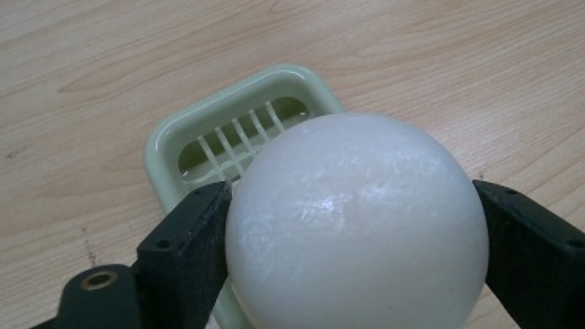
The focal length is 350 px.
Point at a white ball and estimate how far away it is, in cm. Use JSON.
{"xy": [358, 240], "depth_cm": 7.0}
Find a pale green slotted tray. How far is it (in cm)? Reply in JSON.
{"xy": [207, 142], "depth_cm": 15.6}
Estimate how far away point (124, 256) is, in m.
0.16
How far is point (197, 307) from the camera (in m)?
0.07
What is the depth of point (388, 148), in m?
0.08
